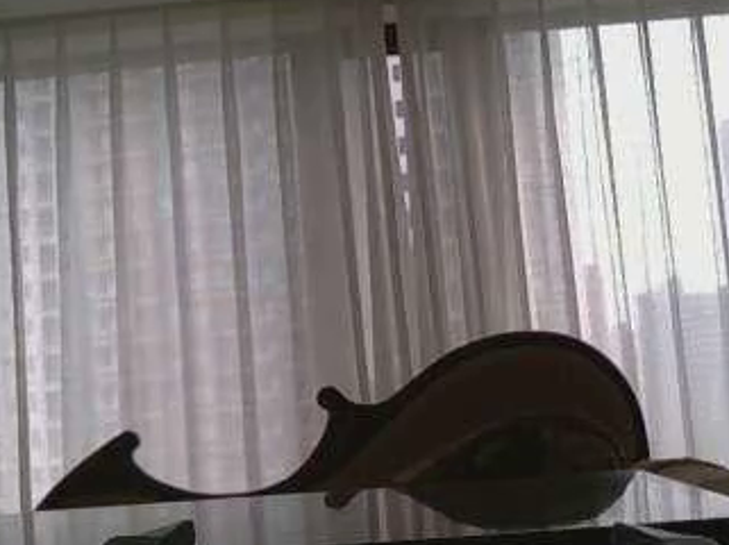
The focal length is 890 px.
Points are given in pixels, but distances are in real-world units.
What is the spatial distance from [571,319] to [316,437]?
3.002 feet

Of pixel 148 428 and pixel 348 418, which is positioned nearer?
pixel 348 418

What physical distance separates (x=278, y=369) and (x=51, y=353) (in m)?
0.76

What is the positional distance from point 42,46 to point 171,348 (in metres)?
1.14

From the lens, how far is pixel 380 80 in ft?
9.94

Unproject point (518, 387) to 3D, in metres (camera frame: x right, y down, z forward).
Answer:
(0.387, 0.289, 2.202)

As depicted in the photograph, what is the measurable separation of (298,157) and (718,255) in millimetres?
1426

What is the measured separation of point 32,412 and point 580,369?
1.77 m

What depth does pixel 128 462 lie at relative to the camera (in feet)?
7.54

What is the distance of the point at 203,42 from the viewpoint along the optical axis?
3061mm

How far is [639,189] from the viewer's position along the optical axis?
2.96 m

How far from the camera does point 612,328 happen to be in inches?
113.80

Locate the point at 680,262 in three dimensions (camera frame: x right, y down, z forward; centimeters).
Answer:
(104.0, -3.1, 291.8)

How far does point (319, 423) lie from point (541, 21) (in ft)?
5.09

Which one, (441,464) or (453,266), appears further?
(453,266)

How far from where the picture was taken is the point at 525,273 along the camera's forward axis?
292.9cm

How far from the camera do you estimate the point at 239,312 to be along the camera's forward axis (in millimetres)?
2906

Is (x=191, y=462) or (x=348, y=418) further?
(x=191, y=462)

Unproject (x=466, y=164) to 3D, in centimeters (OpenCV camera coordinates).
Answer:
(34.2, -35.7, 299.4)

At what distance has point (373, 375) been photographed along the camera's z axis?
9.446 ft

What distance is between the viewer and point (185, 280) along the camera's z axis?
293.5 centimetres
